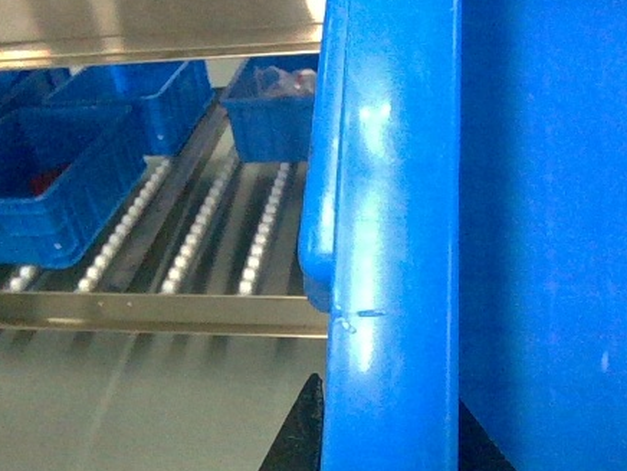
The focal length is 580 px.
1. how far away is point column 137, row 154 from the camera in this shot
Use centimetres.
140.4 centimetres.
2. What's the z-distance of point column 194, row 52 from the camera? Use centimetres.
64.5 centimetres.
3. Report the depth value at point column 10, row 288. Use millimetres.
1155 millimetres.
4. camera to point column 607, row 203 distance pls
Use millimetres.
231 millimetres.
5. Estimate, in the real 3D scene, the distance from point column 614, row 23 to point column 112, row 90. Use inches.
64.3 inches.
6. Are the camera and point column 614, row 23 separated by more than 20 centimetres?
Yes.
